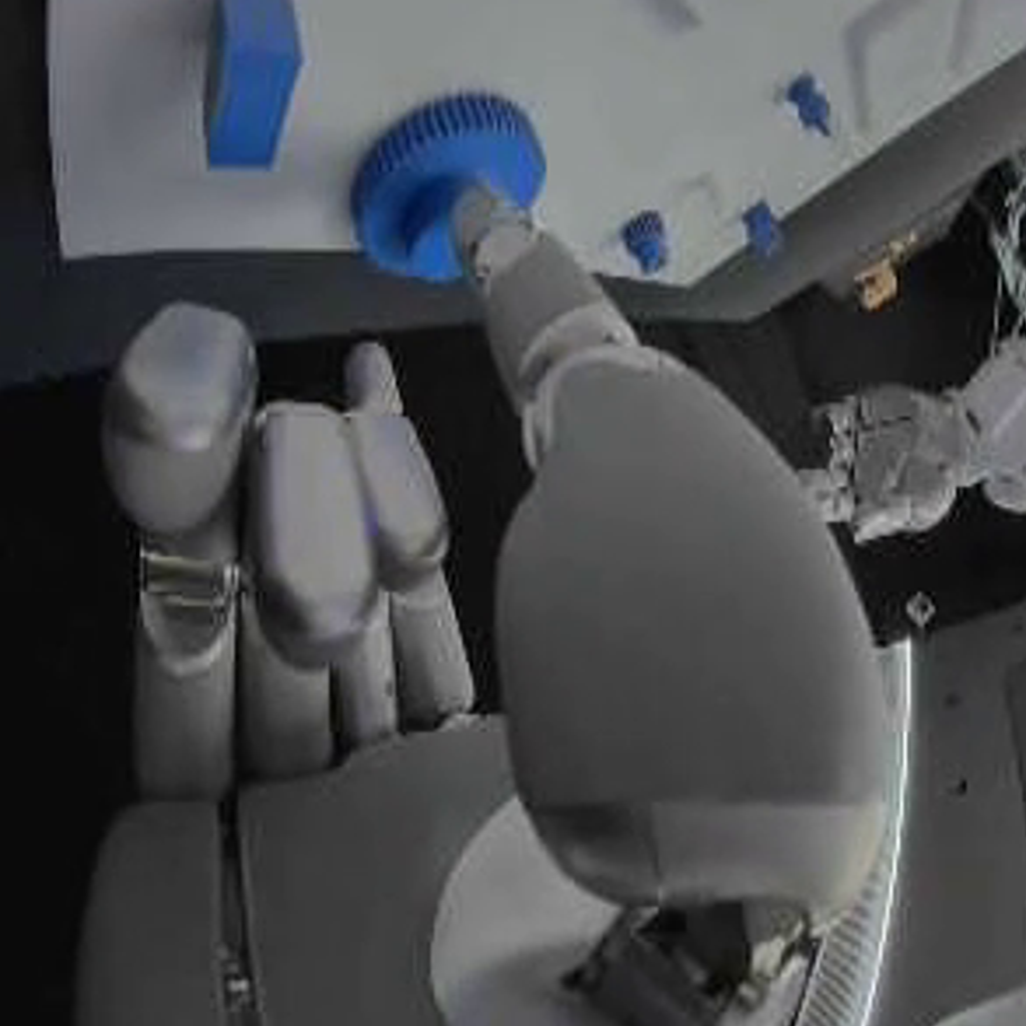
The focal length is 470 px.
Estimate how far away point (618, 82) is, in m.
0.127
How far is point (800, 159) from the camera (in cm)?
21.3
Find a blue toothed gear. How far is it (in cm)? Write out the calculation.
Location: (411, 180)
Endpoints: (369, 252), (519, 110)
Apparent size = √((519 - 369)² + (252 - 110)²) = 207 px
Real size ≈ 5.5 cm
Depth = focal length × real size / apparent size = 470 × 5.5 / 207 = 12.5 cm
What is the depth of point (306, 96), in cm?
9.4
